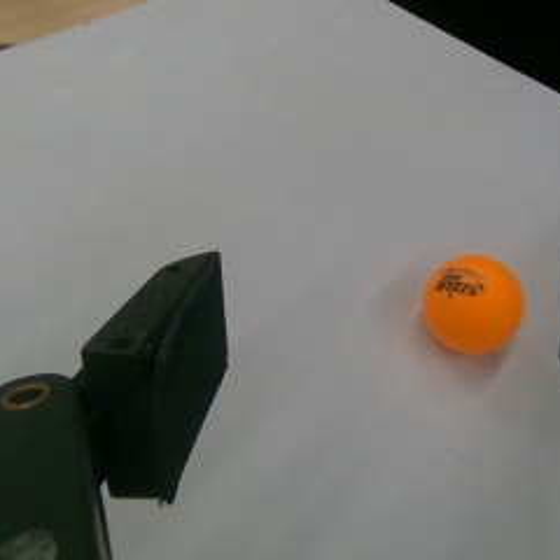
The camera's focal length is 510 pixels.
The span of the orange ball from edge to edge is 4 cm.
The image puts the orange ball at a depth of 19 cm.
